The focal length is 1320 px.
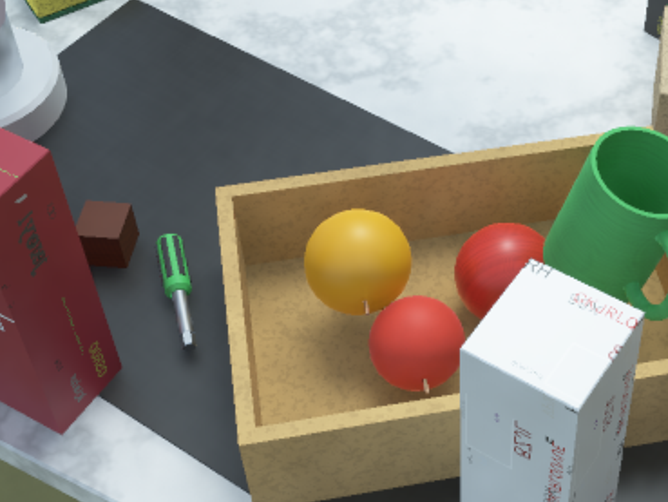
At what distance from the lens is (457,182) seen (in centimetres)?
89.8

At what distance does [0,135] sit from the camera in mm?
745

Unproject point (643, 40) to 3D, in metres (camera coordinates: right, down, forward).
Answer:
(0.254, -0.173, 1.066)

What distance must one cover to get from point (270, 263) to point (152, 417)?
13.9cm

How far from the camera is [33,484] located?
5.622 ft

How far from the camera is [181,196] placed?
3.239 ft

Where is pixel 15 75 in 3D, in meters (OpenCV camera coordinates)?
(-0.239, -0.133, 1.022)

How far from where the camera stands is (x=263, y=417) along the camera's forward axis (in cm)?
85.5

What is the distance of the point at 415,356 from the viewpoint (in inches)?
32.09

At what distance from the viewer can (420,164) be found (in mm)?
887

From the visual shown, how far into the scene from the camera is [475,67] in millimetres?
1059
